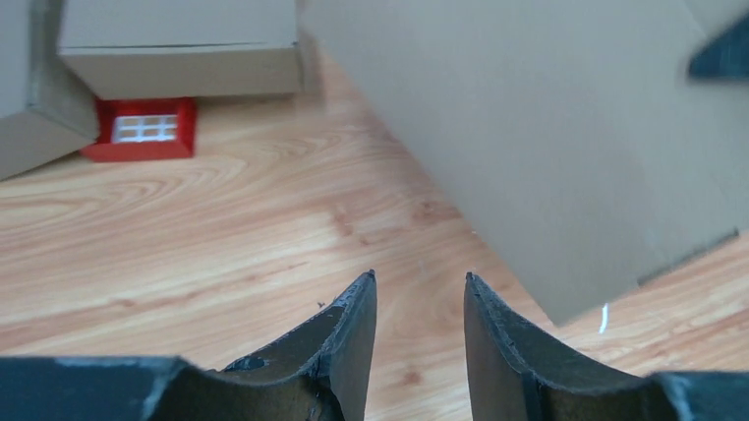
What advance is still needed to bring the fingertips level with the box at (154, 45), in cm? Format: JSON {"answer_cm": 25.2}
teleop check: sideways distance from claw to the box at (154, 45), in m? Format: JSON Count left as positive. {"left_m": 0.219}
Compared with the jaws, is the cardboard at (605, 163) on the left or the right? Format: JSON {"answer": "right"}
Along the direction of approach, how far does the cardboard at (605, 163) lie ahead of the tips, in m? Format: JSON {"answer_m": 0.097}
